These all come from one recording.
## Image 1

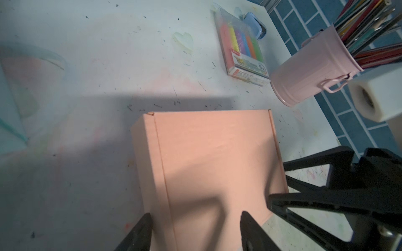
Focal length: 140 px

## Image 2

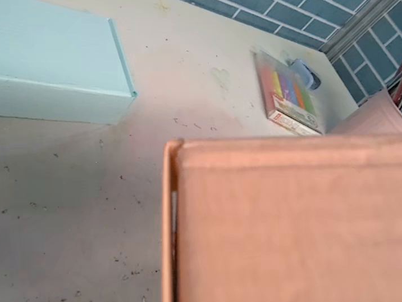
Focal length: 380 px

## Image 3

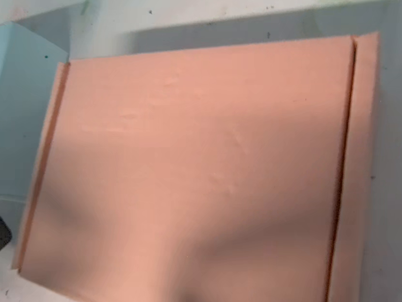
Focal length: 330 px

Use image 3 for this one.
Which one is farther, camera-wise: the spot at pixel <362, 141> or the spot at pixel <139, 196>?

The spot at pixel <139, 196>

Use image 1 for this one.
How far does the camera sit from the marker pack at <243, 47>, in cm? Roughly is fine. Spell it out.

Twenty-seven centimetres

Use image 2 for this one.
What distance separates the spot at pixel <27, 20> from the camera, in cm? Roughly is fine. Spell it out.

Thirty-two centimetres

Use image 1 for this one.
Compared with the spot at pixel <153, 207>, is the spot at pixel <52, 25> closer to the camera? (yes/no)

No

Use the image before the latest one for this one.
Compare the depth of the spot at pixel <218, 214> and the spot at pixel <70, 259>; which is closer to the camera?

The spot at pixel <218, 214>

